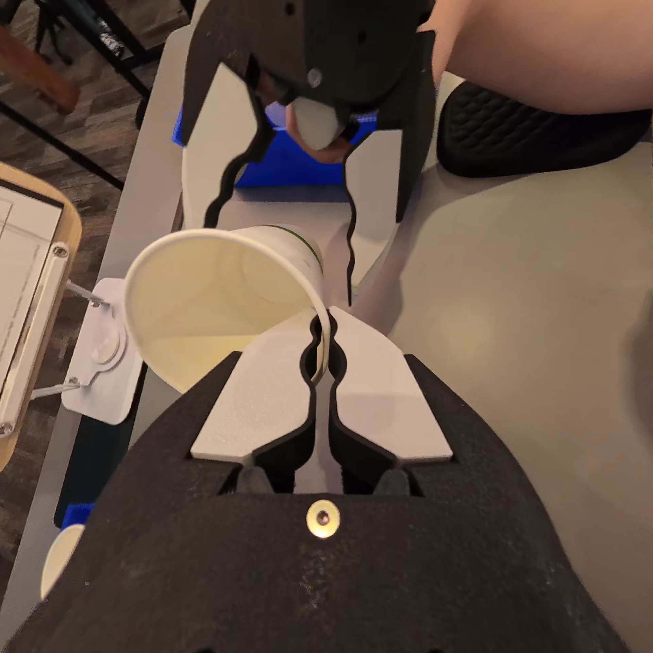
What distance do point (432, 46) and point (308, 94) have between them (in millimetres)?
54

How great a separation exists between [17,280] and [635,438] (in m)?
0.60

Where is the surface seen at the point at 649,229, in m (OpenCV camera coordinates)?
(0.292, -0.088, 0.248)

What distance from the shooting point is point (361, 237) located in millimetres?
147

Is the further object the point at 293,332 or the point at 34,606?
the point at 34,606

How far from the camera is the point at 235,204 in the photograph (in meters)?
0.42

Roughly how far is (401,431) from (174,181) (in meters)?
0.57

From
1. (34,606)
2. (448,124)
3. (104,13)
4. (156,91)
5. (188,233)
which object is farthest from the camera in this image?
(104,13)

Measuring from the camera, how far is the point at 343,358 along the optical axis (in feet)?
0.31

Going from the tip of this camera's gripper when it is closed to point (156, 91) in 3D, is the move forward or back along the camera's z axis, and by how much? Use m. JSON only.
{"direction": "forward", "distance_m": 0.413}

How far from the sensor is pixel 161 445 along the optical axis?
6.5 centimetres

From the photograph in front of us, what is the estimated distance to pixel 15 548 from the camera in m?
1.47

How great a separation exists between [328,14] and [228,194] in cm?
8.6

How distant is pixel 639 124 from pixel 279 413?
403 millimetres

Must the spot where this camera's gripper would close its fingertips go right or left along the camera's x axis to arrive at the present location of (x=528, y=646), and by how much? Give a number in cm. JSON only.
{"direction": "right", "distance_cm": 2.8}

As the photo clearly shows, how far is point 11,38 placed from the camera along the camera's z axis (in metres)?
1.80

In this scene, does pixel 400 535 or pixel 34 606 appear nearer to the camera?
pixel 400 535

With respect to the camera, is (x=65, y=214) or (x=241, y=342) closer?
(x=241, y=342)

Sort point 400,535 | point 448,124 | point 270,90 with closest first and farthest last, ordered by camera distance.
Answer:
point 400,535 < point 270,90 < point 448,124

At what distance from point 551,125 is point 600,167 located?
0.06m

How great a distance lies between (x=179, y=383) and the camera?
0.13 metres

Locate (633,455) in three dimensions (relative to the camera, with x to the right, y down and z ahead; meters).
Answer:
(0.248, 0.105, 0.222)

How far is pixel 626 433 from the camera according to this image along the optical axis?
0.23 metres

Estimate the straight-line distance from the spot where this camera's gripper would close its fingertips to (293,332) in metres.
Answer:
0.04

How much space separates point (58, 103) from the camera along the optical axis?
2073 mm

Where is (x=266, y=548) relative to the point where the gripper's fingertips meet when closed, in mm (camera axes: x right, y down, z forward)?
(-9, 45, -99)

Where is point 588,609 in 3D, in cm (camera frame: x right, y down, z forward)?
(4.1, 4.4, 4.3)
